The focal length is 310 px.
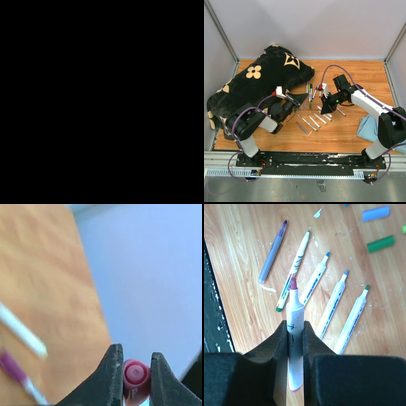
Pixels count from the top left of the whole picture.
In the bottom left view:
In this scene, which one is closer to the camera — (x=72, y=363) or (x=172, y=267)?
(x=72, y=363)

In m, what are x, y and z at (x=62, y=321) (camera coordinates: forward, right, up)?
(0.522, -0.062, -0.027)

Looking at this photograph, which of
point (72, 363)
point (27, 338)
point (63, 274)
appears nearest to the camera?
point (27, 338)

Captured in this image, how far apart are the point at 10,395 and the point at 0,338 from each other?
0.206 feet

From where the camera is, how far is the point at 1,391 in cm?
32.3

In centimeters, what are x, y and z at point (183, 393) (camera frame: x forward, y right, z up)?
(8.9, 2.4, -2.6)

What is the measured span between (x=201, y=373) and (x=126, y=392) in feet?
0.357

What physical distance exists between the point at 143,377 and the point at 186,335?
651mm

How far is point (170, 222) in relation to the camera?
790 mm

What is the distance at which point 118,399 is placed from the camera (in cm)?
9.0

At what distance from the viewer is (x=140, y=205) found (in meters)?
0.821

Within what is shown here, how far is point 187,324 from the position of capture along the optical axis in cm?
74.4

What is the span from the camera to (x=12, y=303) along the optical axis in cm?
40.5

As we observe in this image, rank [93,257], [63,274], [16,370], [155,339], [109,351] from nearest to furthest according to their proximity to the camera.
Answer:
[109,351] < [16,370] < [63,274] < [155,339] < [93,257]

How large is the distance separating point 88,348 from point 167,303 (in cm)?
27.4

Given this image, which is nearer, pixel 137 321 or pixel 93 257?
pixel 137 321

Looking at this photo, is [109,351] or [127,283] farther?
[127,283]

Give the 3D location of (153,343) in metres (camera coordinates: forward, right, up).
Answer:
(0.765, 0.131, -0.097)

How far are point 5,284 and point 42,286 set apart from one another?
0.332 feet

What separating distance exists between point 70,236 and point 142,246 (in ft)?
0.624

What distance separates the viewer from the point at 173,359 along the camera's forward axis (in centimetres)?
74.4

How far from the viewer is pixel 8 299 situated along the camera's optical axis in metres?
0.397

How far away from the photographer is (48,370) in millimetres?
422
